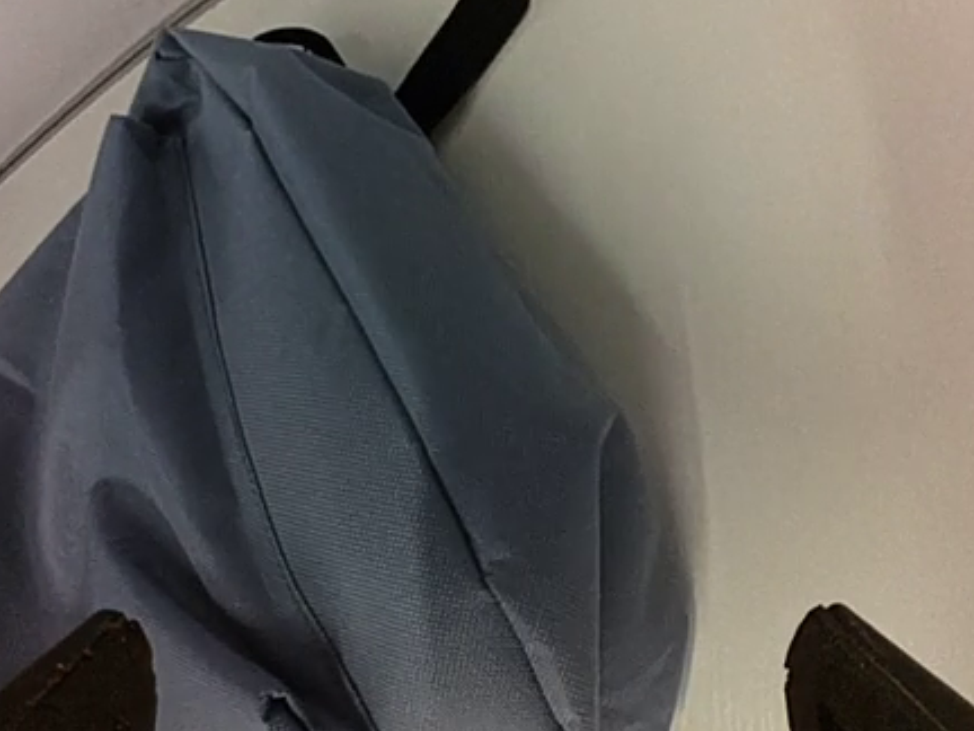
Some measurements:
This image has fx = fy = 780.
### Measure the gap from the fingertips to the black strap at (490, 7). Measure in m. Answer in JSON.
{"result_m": 0.27}

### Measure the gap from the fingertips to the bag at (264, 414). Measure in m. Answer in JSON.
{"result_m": 0.10}

